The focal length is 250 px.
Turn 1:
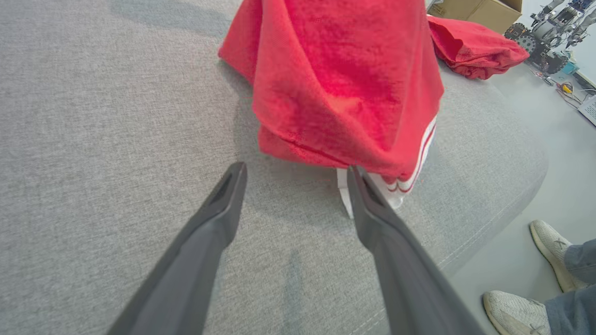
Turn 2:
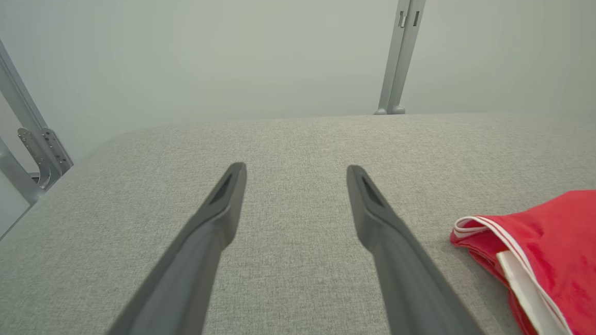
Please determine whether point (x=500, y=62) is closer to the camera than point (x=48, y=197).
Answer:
no
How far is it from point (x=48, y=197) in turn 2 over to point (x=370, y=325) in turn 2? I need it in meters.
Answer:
0.363 metres
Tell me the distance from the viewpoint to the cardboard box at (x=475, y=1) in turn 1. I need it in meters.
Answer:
0.992 metres
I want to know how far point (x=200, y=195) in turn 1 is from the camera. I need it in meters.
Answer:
0.148 metres
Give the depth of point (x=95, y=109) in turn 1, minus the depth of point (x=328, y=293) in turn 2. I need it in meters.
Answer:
-0.045 metres
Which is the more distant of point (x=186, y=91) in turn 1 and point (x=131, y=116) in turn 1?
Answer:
point (x=186, y=91) in turn 1
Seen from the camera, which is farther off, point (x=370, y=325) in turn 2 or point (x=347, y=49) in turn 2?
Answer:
point (x=347, y=49) in turn 2
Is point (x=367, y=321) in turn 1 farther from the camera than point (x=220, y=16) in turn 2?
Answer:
no
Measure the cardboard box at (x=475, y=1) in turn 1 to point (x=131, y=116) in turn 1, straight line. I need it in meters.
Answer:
1.338 metres
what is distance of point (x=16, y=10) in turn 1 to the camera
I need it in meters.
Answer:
0.164 metres
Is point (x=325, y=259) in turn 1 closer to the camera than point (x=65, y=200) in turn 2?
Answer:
yes
